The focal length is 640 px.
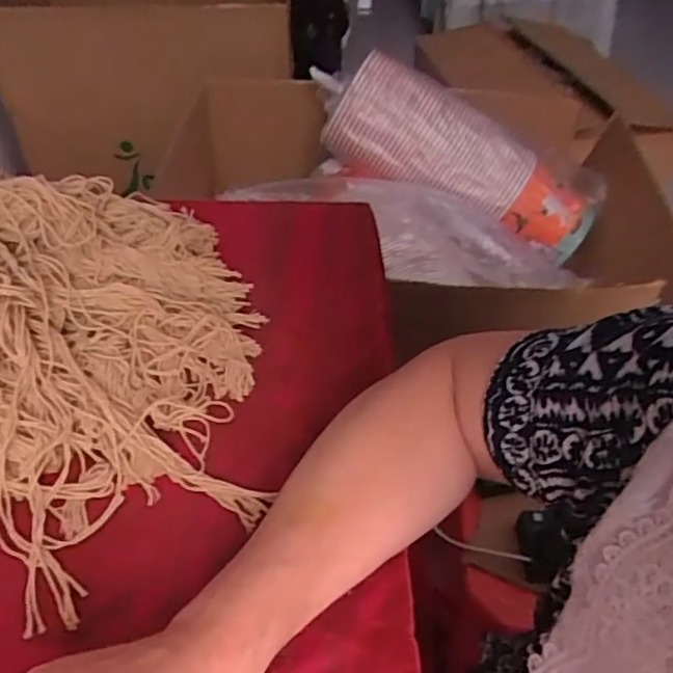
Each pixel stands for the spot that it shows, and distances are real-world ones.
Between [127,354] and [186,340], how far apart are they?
4.3cm

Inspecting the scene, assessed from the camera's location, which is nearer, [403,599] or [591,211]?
[403,599]

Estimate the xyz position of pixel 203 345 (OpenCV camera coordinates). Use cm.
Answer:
(-9.8, 0.6, 47.3)

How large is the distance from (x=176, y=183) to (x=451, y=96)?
2.673 ft

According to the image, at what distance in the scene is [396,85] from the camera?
99.6 cm

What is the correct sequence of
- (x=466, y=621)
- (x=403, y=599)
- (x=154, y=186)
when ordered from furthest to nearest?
(x=154, y=186) > (x=466, y=621) > (x=403, y=599)

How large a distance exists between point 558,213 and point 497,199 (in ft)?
0.339

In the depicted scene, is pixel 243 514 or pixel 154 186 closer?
pixel 243 514

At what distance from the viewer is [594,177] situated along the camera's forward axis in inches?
42.15

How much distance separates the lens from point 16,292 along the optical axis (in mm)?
424

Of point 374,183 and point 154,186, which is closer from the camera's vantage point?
point 374,183

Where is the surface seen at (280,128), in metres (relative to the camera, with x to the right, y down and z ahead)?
(-0.121, -0.454, 1.403)

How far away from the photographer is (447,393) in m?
0.371

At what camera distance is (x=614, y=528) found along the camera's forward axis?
0.277 metres

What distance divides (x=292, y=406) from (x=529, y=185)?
2.428 feet

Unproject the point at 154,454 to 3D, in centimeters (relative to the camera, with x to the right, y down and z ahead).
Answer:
(-11.7, 7.6, 41.3)

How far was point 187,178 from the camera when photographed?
62.95 inches

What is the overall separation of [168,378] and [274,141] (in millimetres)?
1121

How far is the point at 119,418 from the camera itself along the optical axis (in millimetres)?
416

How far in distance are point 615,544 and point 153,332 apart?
13.01 inches

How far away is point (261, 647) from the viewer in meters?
0.293

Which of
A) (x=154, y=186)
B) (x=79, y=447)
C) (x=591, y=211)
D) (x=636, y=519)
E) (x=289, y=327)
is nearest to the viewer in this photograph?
(x=636, y=519)

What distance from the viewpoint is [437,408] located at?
365 mm
